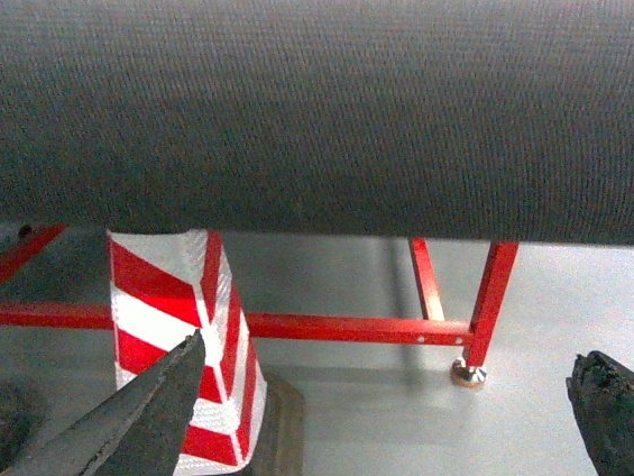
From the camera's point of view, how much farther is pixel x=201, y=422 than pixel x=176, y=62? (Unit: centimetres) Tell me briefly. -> Pixel x=201, y=422 is farther by 53.3 cm.
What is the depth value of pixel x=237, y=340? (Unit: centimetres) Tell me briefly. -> About 69.5 cm.
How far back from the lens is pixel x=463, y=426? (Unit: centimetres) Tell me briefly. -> Looks like 89.5 cm.
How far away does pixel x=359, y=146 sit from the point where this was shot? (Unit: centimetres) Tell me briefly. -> It's roughly 12.3 cm from the lens.
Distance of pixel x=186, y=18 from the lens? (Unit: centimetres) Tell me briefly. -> About 12.0 cm from the camera.
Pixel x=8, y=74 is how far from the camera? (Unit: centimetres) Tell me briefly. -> It's about 12.6 cm away.
